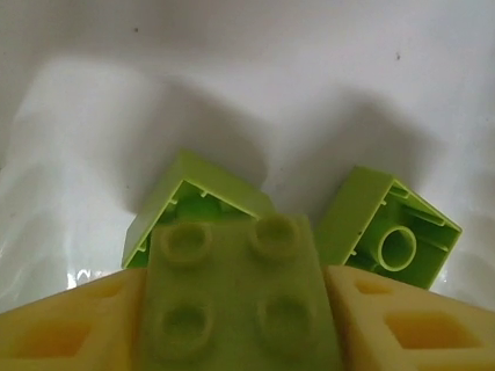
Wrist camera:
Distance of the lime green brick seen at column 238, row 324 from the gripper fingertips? Right now, the lime green brick seen at column 238, row 324 is 1.7 centimeters from the gripper tips.
